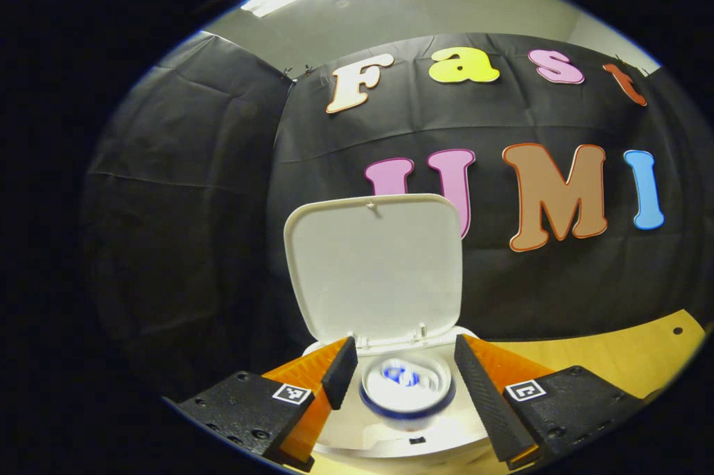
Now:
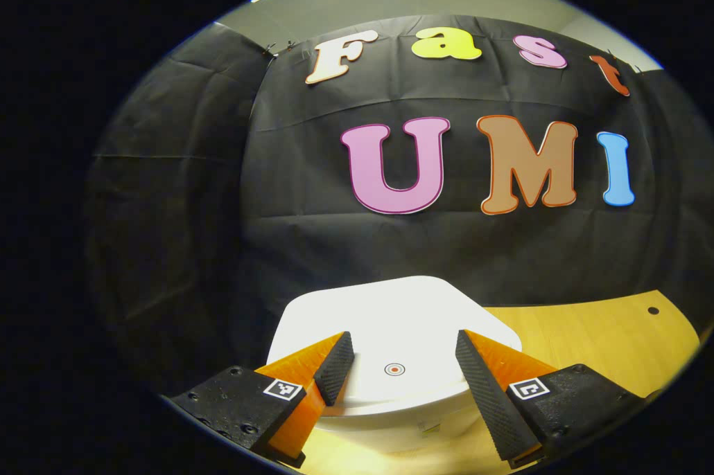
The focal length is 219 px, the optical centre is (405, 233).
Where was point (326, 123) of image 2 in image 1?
[349, 156]
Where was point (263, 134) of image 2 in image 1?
[286, 166]
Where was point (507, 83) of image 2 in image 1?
[529, 106]
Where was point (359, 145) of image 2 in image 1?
[383, 180]
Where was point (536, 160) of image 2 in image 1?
[566, 190]
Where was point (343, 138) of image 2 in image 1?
[367, 173]
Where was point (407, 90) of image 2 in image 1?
[428, 119]
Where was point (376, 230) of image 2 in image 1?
hidden
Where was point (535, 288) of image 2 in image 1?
[565, 322]
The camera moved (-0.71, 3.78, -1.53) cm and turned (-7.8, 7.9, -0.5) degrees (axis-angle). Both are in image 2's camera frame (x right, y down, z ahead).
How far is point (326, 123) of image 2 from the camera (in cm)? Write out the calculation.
Same point in image 1: (349, 156)
Lens distortion: too large to triangulate
Estimated depth ≈ 58.2 cm
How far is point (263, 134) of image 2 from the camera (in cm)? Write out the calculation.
Same point in image 1: (286, 166)
Lens distortion: too large to triangulate
Estimated depth ≈ 60.2 cm
